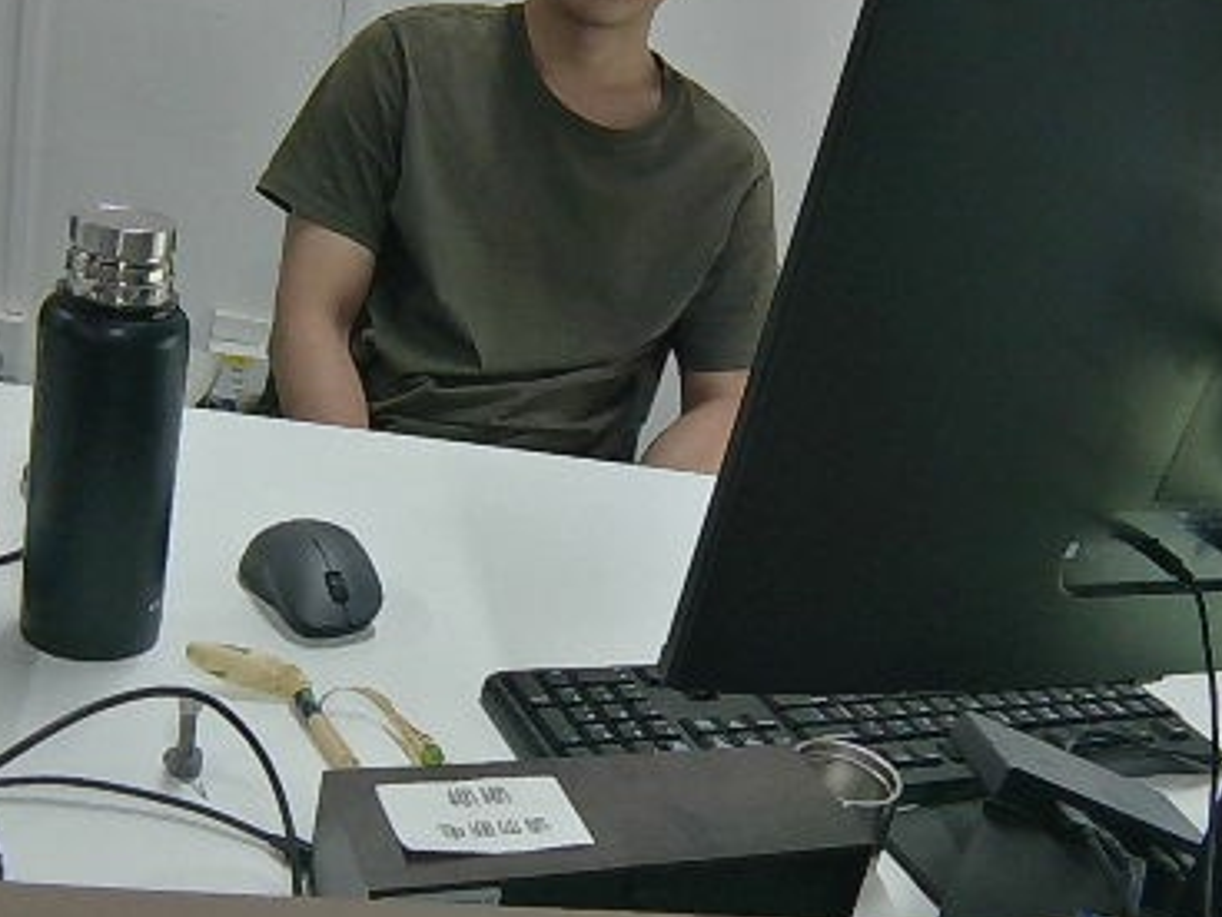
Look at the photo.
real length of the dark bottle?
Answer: 231 mm
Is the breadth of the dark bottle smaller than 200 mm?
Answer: Yes
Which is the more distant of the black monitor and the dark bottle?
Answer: The dark bottle
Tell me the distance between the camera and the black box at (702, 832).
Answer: 652 mm
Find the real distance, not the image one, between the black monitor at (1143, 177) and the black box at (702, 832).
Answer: 317 mm
